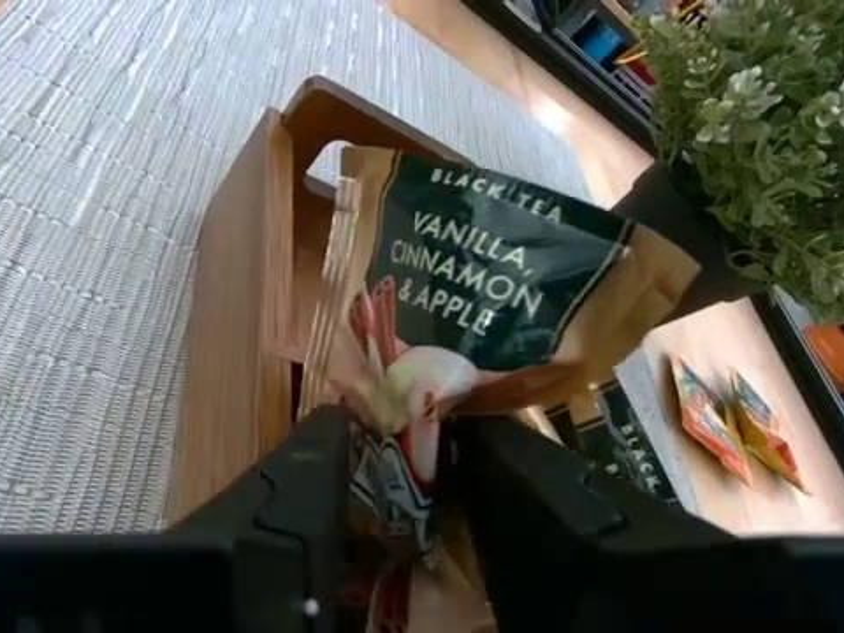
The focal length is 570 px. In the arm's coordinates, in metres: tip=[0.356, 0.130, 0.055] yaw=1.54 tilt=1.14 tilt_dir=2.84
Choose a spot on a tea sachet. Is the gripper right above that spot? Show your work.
Tea sachet: pixel (487, 280)
Going straight down, the gripper lands at: (402, 416)
Error right in the picture ≈ -0.008 m (measured parallel to the ground, though from here the point appears right of the landing spot)
Error up in the picture ≈ 0.003 m
Picture right, in the arm's axes = (cos(yaw), sin(yaw)) = (cos(1.54), sin(1.54)) = (0.031, 1.000)
Picture up, in the arm's axes = (-sin(yaw), cos(yaw)) = (-1.000, 0.031)
Move = error right × picture right + error up × picture up = -0.008 × (0.031, 1.000) + 0.003 × (-1.000, 0.031) = (-0.003, -0.008) m
Goal = tip + move = (0.356, 0.130) + (-0.003, -0.008) = (0.353, 0.122) m
Length of the move = √((-0.003)² + (-0.008)²) = 0.009 m
Lined up (within 0.02 m)? 0.009 < 0.02, so yes
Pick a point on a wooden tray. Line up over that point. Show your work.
Wooden tray: pixel (243, 334)
Going straight down, the gripper lands at: (402, 416)
Error right in the picture ≈ -0.026 m
Error up in the picture ≈ 0.025 m
Picture right, in the arm's axes = (cos(yaw), sin(yaw)) = (cos(1.54), sin(1.54)) = (0.031, 1.000)
Picture up, in the arm's axes = (-sin(yaw), cos(yaw)) = (-1.000, 0.031)
Move = error right × picture right + error up × picture up = -0.026 × (0.031, 1.000) + 0.025 × (-1.000, 0.031) = (-0.026, -0.025) m
Goal = tip + move = (0.356, 0.130) + (-0.026, -0.025) = (0.330, 0.105) m
Length of the move = √((-0.026)² + (-0.025)²) = 0.036 m
Already lined up (within 0.02 m)? 0.036 ≥ 0.02, so no
